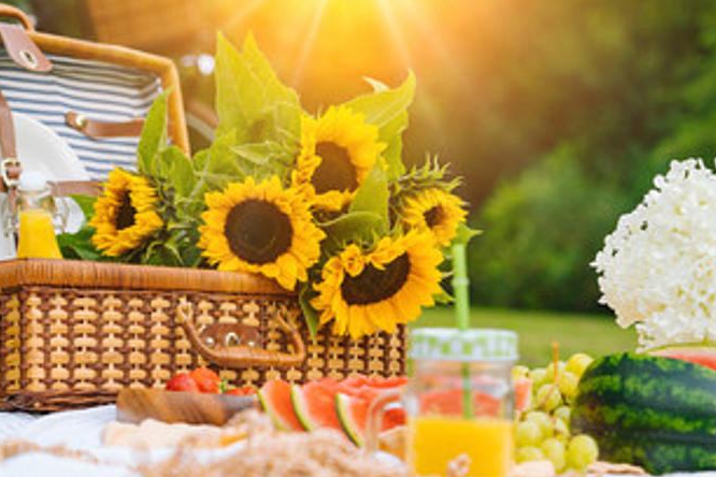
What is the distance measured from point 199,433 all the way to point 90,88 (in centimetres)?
242

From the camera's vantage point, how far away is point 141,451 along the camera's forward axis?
2041mm

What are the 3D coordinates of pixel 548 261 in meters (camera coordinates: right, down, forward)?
(2.55, 0.31, 15.57)

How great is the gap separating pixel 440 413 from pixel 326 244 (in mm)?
1071

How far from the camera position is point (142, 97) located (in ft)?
14.3

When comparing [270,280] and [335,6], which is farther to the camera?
[335,6]

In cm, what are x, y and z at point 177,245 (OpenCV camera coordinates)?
(-47, 2, 309)

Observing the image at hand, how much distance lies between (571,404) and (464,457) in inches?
26.2

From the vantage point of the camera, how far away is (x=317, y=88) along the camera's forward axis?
16468 millimetres

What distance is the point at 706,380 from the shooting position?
2.24 metres

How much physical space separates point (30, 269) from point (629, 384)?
133 cm

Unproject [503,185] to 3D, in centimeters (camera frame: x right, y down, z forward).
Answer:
(231, -84, 1848)

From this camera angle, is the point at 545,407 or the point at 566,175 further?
the point at 566,175

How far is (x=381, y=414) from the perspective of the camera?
6.82ft

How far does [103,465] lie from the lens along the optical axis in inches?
74.7

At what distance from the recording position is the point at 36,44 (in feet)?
12.9

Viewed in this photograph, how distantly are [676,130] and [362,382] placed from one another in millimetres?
17502

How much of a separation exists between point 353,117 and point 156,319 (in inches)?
27.0

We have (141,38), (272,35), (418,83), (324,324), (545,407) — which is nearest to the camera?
(545,407)

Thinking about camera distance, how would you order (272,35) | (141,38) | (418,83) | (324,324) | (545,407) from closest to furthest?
(545,407) < (324,324) < (141,38) < (272,35) < (418,83)

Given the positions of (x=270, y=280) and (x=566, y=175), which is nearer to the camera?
(x=270, y=280)

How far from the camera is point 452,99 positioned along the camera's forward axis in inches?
791

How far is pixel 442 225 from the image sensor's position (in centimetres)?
307
